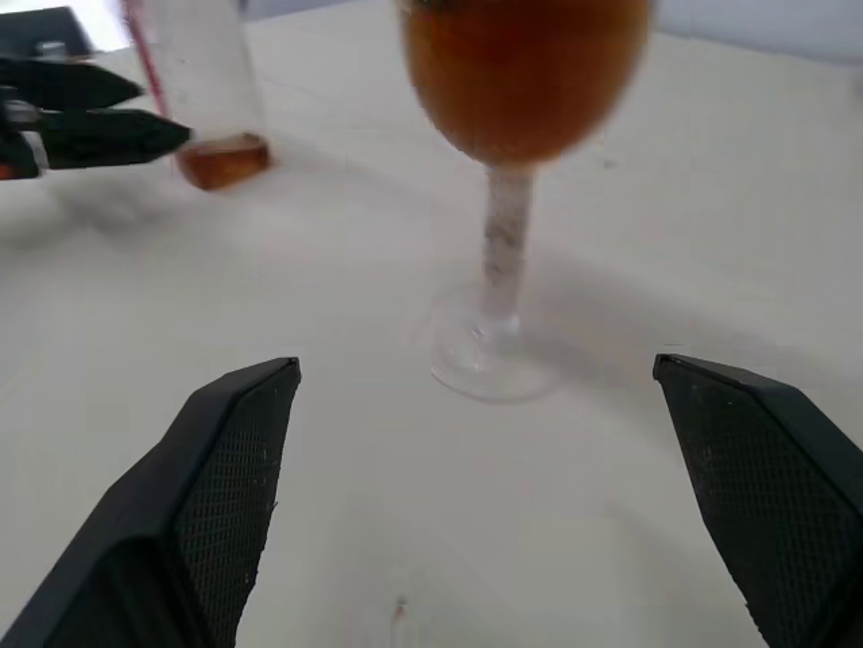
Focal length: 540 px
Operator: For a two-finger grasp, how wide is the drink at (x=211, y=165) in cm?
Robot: 2.7
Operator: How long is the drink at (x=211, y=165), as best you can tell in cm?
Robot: 5.7
